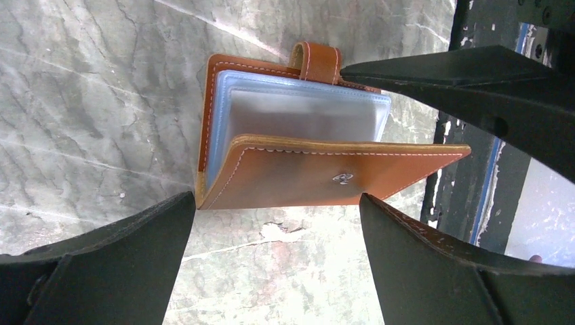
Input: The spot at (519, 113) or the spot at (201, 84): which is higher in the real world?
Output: spot at (519, 113)
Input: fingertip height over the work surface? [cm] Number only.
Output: 2.1
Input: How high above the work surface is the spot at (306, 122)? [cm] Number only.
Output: 2.5
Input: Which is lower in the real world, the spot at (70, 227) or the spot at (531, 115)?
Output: spot at (70, 227)
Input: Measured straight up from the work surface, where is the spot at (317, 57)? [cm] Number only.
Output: 1.7
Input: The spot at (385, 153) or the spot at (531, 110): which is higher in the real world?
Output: spot at (531, 110)
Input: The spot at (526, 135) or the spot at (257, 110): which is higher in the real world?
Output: spot at (526, 135)
